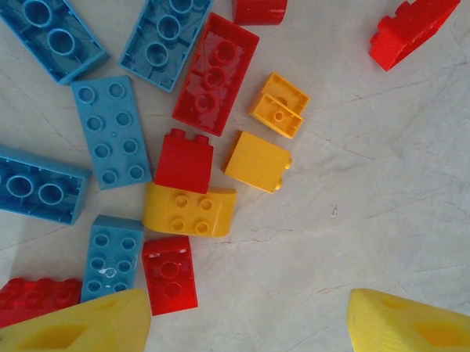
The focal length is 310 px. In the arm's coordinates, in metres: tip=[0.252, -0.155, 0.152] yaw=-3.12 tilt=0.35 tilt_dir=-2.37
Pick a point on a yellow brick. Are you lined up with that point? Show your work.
Yellow brick: at (178, 211)
Where the gripper would land: (201, 206)
Gap right in the picture ≈ -0.015 m
Gap up in the picture ≈ -0.004 m
Picture right, in the arm's axes = (cos(yaw), sin(yaw)) = (cos(-3.12), sin(-3.12)) = (-1.000, -0.022)
Picture up, in the arm's axes = (-sin(yaw), cos(yaw)) = (0.022, -1.000)
Move = gap right * picture right + gap up * picture up = -0.015 * (-1.000, -0.022) + (-0.004) * (0.022, -1.000) = (0.015, 0.004) m
Goal = tip + move = (0.252, -0.155) + (0.015, 0.004) = (0.267, -0.151) m
Distance to move = sqrt(0.015^2 + 0.004^2) = 0.016 m
Lined up (within 0.02 m)? 0.016 < 0.02, so yes
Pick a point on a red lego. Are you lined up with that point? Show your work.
Red lego: at (227, 46)
Where the gripper would land: (201, 206)
Gap right in the picture ≈ 0.018 m
Gap up in the picture ≈ 0.098 m
Picture right, in the arm's axes = (cos(yaw), sin(yaw)) = (cos(-3.12), sin(-3.12)) = (-1.000, -0.022)
Picture up, in the arm's axes = (-sin(yaw), cos(yaw)) = (0.022, -1.000)
Move = gap right * picture right + gap up * picture up = 0.018 * (-1.000, -0.022) + 0.098 * (0.022, -1.000) = (-0.016, -0.098) m
Goal = tip + move = (0.252, -0.155) + (-0.016, -0.098) = (0.236, -0.253) m
Distance to move = sqrt((-0.016)^2 + (-0.098)^2) = 0.099 m
Lined up (within 0.02 m)? 0.099 >= 0.02, so no
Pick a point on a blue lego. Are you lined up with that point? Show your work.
Blue lego: at (162, 39)
Where the gripper would land: (201, 206)
Gap right in the picture ≈ -0.019 m
Gap up in the picture ≈ 0.100 m
Picture right, in the arm's axes = (cos(yaw), sin(yaw)) = (cos(-3.12), sin(-3.12)) = (-1.000, -0.022)
Picture up, in the arm's axes = (-sin(yaw), cos(yaw)) = (0.022, -1.000)
Move = gap right * picture right + gap up * picture up = -0.019 * (-1.000, -0.022) + 0.100 * (0.022, -1.000) = (0.021, -0.100) m
Goal = tip + move = (0.252, -0.155) + (0.021, -0.100) = (0.273, -0.255) m
Distance to move = sqrt(0.021^2 + (-0.100)^2) = 0.102 m
Lined up (within 0.02 m)? 0.102 >= 0.02, so no
